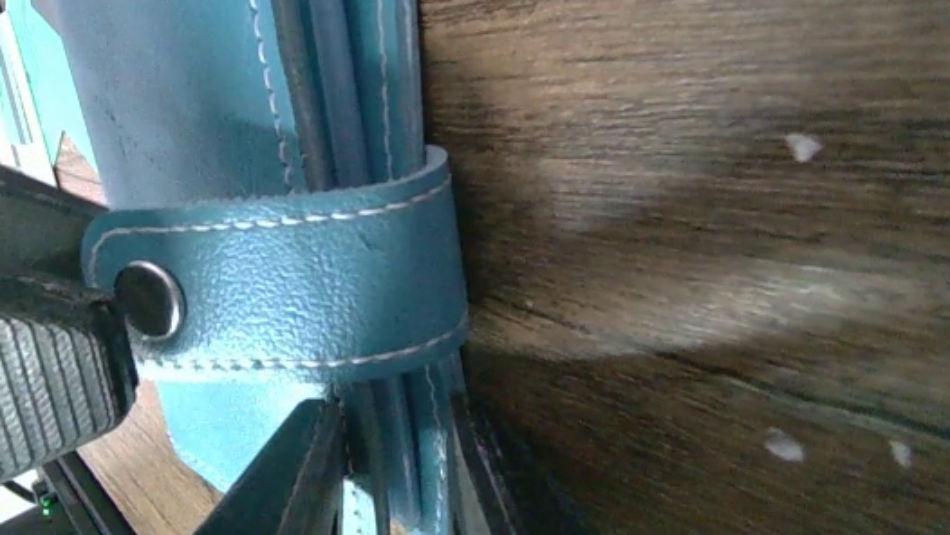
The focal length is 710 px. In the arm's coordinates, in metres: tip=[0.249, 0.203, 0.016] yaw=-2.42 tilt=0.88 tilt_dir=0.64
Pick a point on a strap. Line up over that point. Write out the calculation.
Strap: pixel (324, 286)
Going straight down, the gripper lands at: (398, 440)
Gap right in the picture ≈ 0.002 m
Gap up in the picture ≈ 0.030 m
Picture right, in the arm's axes = (cos(yaw), sin(yaw)) = (cos(-2.42), sin(-2.42)) = (-0.751, -0.661)
Picture up, in the arm's axes = (-sin(yaw), cos(yaw)) = (0.661, -0.751)
Move = gap right × picture right + gap up × picture up = 0.002 × (-0.751, -0.661) + 0.030 × (0.661, -0.751) = (0.018, -0.024) m
New position = tip + move = (0.249, 0.203) + (0.018, -0.024) = (0.267, 0.179) m
Distance to move = √(0.018² + (-0.024)²) = 0.030 m
Lined up before moving (within 0.02 m)? 0.030 ≥ 0.02, so no
